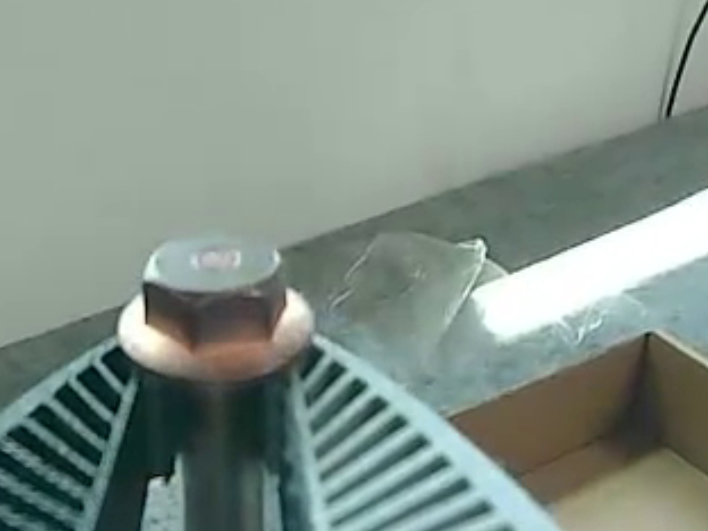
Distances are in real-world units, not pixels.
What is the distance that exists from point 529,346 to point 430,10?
206mm

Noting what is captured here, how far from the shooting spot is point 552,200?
2.185 ft

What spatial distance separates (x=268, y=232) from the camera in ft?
1.978

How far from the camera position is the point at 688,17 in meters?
0.738

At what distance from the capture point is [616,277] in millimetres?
588

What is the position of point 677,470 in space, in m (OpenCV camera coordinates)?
(0.133, 0.084, 0.455)

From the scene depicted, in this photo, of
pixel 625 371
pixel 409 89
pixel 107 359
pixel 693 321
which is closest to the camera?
pixel 107 359

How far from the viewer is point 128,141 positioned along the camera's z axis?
520mm

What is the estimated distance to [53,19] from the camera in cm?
46.6

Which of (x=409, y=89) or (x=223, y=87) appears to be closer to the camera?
(x=223, y=87)

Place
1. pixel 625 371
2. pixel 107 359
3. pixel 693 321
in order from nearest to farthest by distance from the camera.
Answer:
pixel 107 359 → pixel 625 371 → pixel 693 321

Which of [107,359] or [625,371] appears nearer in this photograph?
[107,359]

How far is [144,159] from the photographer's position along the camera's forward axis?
20.90 inches

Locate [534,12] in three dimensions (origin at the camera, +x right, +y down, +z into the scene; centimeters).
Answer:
(11.3, -15.9, 64.9)

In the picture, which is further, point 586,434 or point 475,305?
point 475,305

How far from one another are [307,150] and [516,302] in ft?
0.475

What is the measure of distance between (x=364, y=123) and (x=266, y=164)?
6.8 cm

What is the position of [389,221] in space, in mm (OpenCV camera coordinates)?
(22, -28, 642)

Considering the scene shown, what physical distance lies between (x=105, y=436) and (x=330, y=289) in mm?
460

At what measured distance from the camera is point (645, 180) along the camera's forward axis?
2.263 ft

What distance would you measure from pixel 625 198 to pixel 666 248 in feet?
0.204

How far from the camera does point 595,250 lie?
2.013 ft

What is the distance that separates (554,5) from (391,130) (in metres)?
0.138
